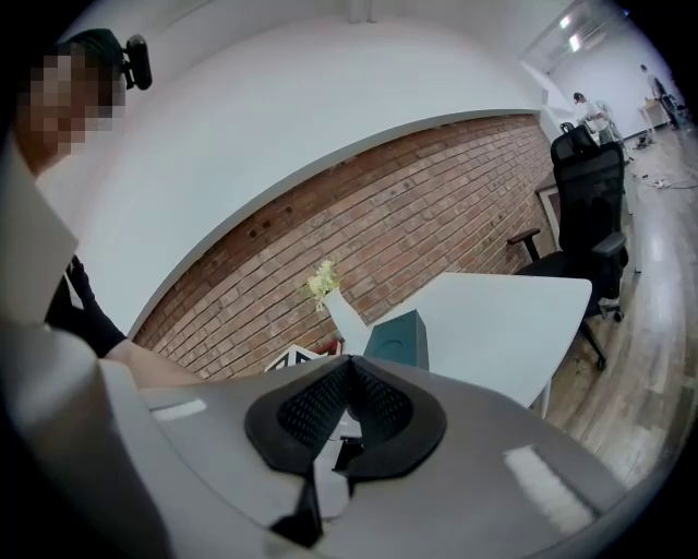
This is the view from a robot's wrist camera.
nearer the camera, point column 398, row 167 or point column 341, row 154	point column 341, row 154
more remote of point column 474, row 332 and point column 359, row 174	point column 359, row 174
distance camera to point column 338, row 247	69.1 centimetres
estimated depth of point column 358, row 266	70.3 centimetres
camera depth of point column 395, row 226	71.1 centimetres
